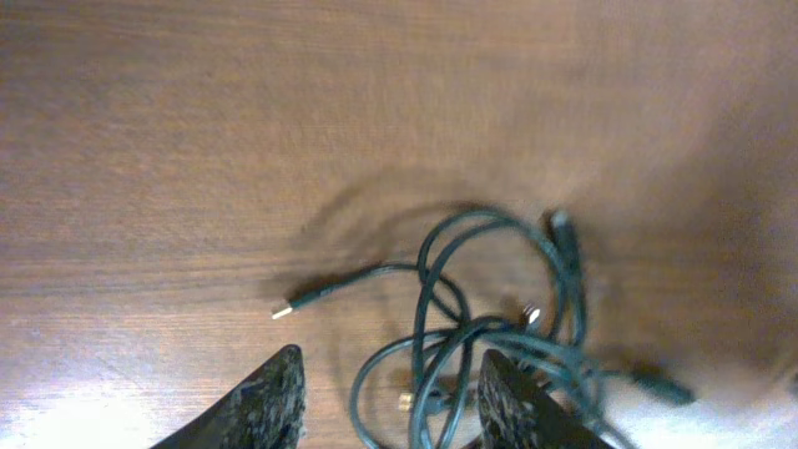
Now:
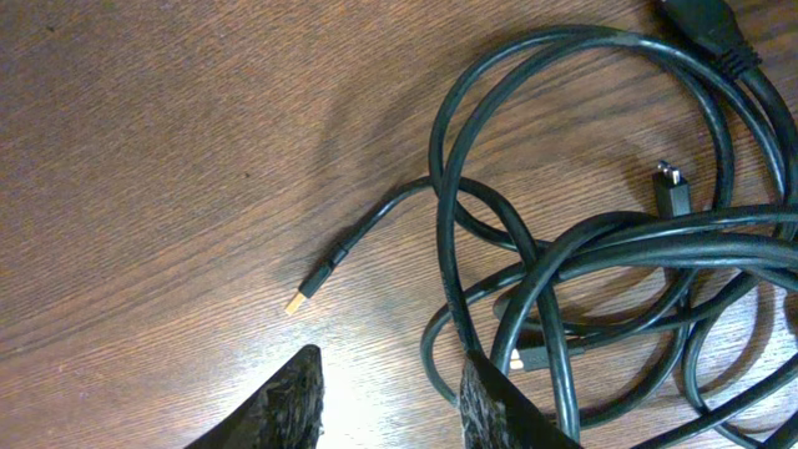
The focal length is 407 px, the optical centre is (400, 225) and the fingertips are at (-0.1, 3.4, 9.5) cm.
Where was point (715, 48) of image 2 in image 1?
[567, 258]
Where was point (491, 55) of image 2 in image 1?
[464, 212]
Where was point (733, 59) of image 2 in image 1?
[573, 269]
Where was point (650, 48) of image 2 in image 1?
[542, 247]
